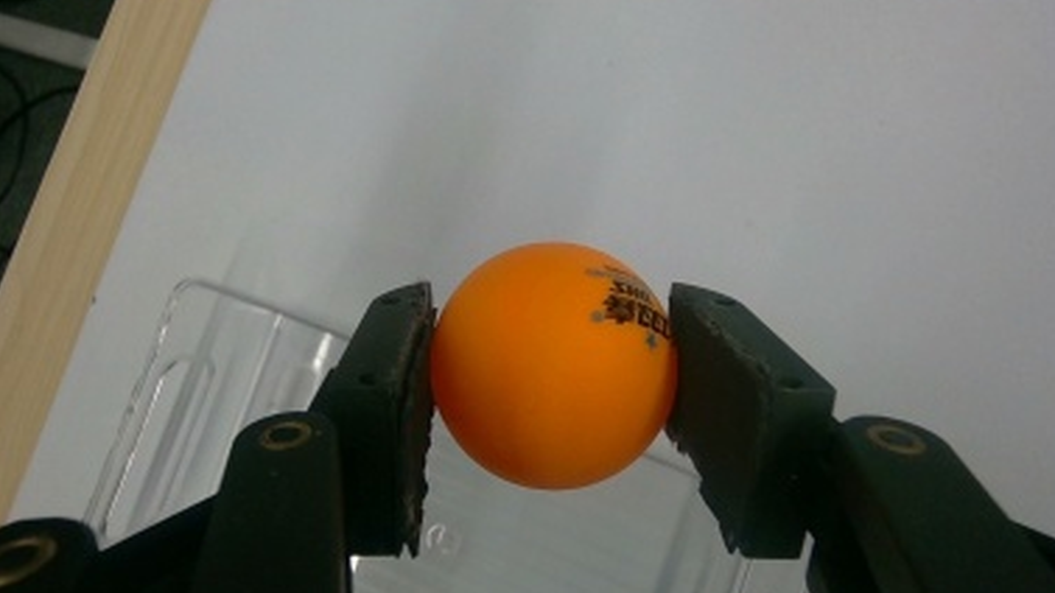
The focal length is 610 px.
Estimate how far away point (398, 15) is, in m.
0.34
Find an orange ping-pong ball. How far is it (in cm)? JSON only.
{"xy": [552, 367], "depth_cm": 7.6}
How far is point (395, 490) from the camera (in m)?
0.07
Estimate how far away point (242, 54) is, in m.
0.36
